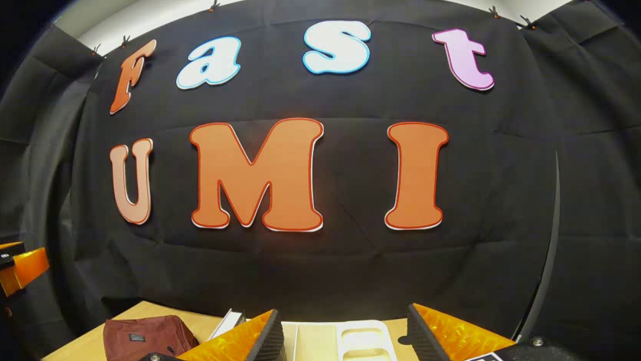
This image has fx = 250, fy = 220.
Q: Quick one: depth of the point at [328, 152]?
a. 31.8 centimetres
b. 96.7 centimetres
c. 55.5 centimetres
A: c. 55.5 centimetres
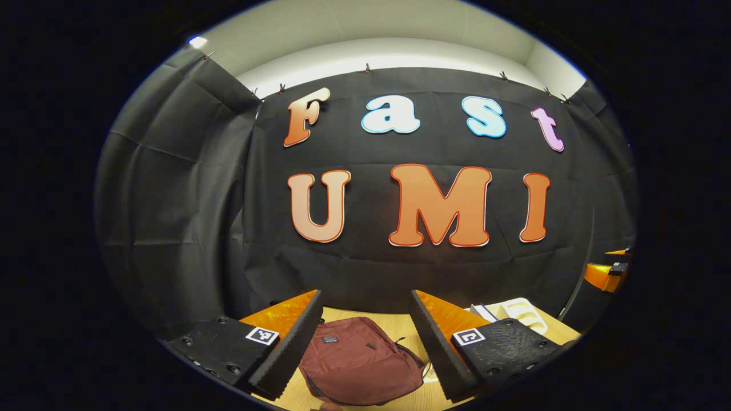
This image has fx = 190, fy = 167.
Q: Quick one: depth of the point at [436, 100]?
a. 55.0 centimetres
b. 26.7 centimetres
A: a. 55.0 centimetres
